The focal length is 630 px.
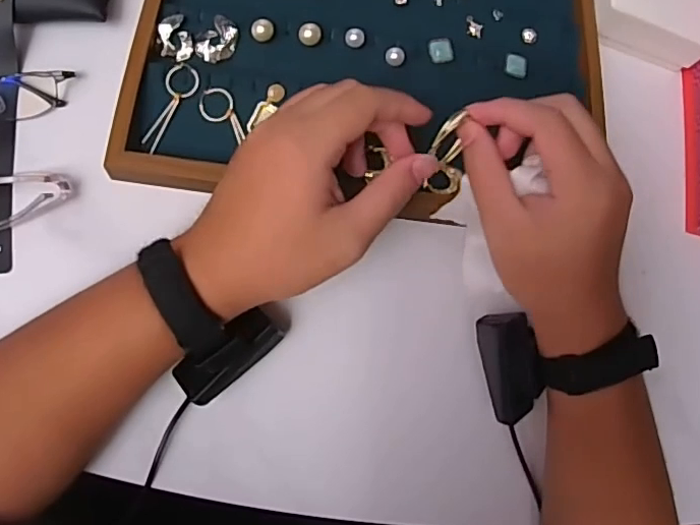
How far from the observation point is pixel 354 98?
0.32 meters

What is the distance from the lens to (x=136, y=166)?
38.1 centimetres

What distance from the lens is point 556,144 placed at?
0.31 metres

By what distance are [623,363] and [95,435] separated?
307 mm

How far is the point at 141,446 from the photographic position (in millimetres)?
372

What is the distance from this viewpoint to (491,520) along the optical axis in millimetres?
408

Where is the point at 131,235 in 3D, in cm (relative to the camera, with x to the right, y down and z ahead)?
(-14.3, -1.6, 39.4)

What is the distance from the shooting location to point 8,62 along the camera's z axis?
1.258 feet

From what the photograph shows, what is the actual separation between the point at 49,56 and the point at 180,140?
0.12m

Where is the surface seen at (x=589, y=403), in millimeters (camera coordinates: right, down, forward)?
(145, 88, 356)

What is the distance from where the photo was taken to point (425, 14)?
439 mm

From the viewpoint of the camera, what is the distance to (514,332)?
1.226 ft

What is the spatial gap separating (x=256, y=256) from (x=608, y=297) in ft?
0.65

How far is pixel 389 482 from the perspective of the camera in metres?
0.39

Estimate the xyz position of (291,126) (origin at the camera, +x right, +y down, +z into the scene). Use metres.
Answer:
(-0.030, -0.069, 0.314)
